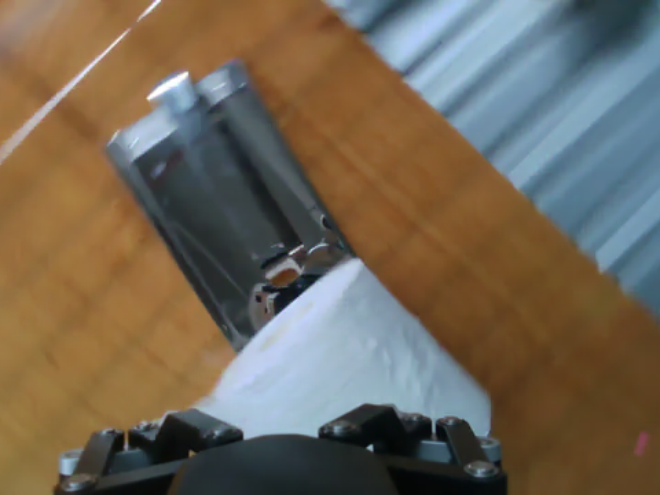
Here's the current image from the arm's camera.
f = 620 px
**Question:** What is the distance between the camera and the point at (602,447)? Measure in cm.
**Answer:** ~42.2 centimeters

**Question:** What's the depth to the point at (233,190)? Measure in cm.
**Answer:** ~41.2 centimeters

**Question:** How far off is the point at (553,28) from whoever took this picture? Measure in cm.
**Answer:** ~43.2 centimeters

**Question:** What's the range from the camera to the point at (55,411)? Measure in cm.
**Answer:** ~40.8 centimeters

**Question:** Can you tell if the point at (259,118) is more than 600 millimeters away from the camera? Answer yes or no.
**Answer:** No

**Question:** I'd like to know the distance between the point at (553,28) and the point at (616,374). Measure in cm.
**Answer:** ~23.5 centimeters

